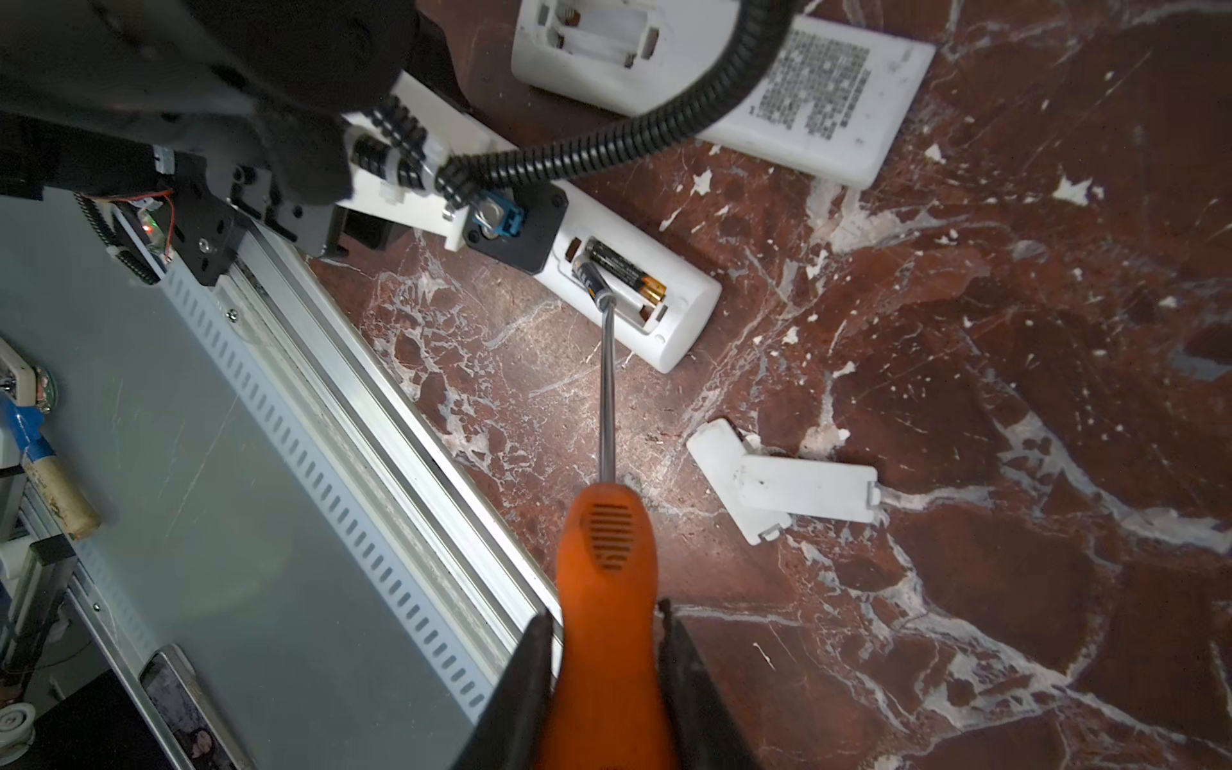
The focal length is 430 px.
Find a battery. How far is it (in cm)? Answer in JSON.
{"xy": [600, 252], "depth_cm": 21.3}
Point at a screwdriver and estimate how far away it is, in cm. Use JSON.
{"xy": [605, 728], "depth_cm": 7.0}
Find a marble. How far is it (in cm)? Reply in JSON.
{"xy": [969, 327], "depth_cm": 18.5}
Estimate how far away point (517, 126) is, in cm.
24.2
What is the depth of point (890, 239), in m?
0.190
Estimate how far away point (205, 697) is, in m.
0.448
